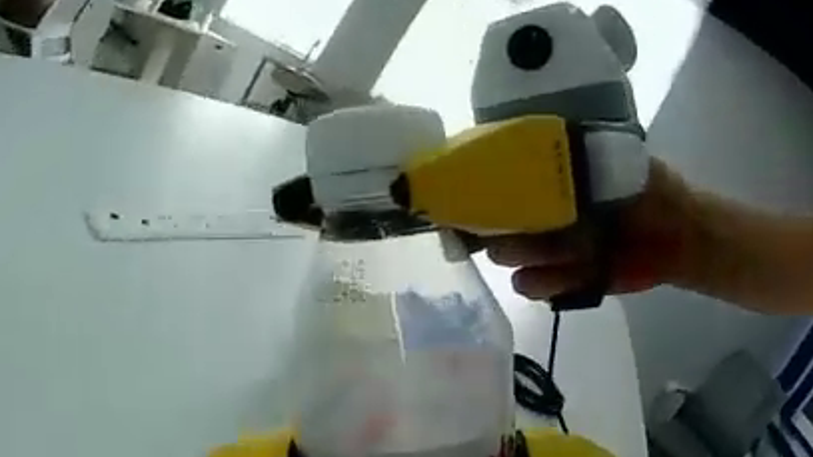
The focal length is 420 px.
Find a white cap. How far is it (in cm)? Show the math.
Location: (360, 146)
Opposite edges: (372, 106), (379, 208)
Span in pixels = sqrt((379 - 372)**2 + (208 - 106)**2) = 102 px
Actual span ~ 2.2 cm
Depth = focal length * actual span / span in pixels = 420 * 2.2 / 102 = 9.1 cm
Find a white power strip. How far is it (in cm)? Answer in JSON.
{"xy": [110, 226], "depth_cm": 31.5}
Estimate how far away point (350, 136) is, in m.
0.087
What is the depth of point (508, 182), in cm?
8.7
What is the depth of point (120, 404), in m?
0.189
